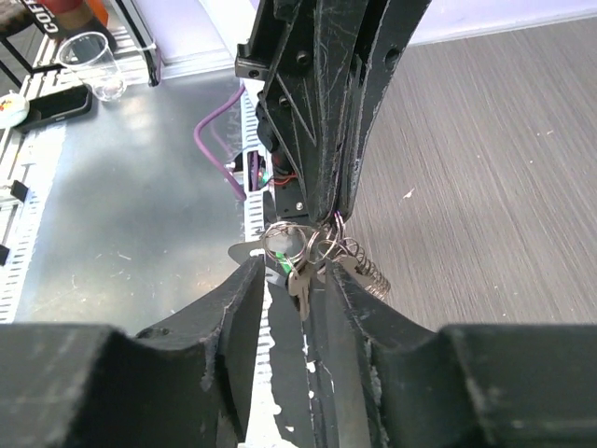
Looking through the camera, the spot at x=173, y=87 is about 69.4 centimetres away.
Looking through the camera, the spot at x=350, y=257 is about 19.3 centimetres away.
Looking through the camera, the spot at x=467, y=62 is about 63.9 centimetres away.
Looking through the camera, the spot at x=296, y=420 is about 40.7 centimetres away.
